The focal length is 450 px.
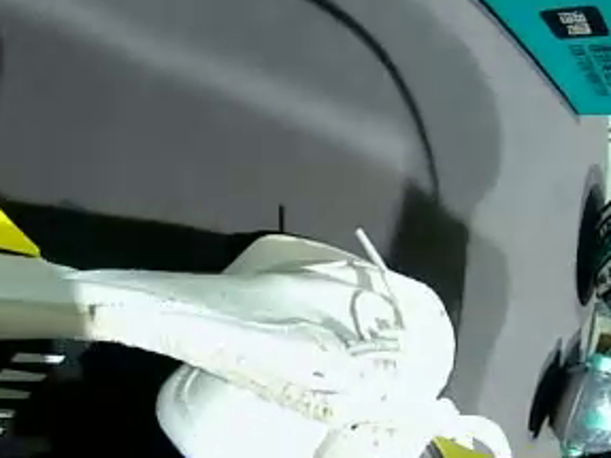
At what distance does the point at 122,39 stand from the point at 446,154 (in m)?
0.23

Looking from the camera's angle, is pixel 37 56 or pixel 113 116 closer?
pixel 37 56

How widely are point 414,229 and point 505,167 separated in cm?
15.4

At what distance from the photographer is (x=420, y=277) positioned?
29.9 centimetres

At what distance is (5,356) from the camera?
0.313ft

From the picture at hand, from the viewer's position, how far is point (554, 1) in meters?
0.30

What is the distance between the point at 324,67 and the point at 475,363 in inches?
11.33

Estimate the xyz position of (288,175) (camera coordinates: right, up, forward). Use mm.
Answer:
(-8, 26, 217)

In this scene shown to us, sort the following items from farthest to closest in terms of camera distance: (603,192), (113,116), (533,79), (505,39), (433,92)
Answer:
(603,192) → (533,79) → (505,39) → (433,92) → (113,116)

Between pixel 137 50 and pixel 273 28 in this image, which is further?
pixel 273 28

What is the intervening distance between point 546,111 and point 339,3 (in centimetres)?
33.4

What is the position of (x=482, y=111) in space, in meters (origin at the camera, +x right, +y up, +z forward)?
(0.143, 0.100, 0.344)

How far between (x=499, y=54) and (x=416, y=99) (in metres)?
0.15

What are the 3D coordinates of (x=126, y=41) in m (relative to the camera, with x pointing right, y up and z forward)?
(-0.071, 0.075, 0.159)

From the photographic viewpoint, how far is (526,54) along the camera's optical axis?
1.338 ft

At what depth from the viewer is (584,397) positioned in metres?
0.47

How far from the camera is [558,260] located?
517 millimetres

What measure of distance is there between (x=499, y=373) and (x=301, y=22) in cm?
37.8

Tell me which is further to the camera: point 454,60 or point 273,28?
point 454,60

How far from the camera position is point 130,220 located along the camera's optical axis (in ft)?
0.55

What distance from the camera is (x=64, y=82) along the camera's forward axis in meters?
0.14

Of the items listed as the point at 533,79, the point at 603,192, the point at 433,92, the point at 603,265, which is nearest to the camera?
the point at 433,92

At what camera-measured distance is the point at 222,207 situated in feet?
0.64
